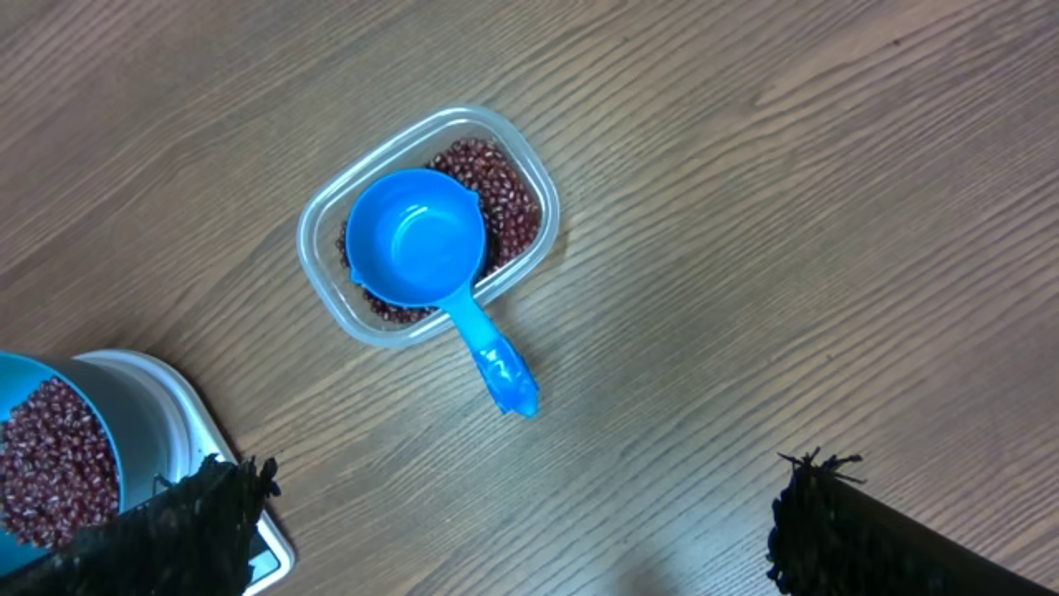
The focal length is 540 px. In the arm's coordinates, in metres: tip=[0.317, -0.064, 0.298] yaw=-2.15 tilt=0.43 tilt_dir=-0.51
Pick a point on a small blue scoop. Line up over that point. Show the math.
Small blue scoop: at (414, 240)
Where the gripper would land: (540, 343)
Error right in the image ≈ -0.088 m
Error up in the image ≈ 0.073 m
Image right, in the arm's axes = (cos(yaw), sin(yaw)) = (cos(-2.15), sin(-2.15)) = (-0.547, -0.837)
Image up, in the arm's axes = (-sin(yaw), cos(yaw)) = (0.837, -0.547)
Move = error right × image right + error up × image up = -0.088 × (-0.547, -0.837) + 0.073 × (0.837, -0.547) = (0.109, 0.034) m
Goal = tip + move = (0.317, -0.064) + (0.109, 0.034) = (0.426, -0.030) m
Length of the move = √(0.109² + 0.034²) = 0.114 m
Lined up before moving (within 0.02 m)? 0.114 ≥ 0.02, so no
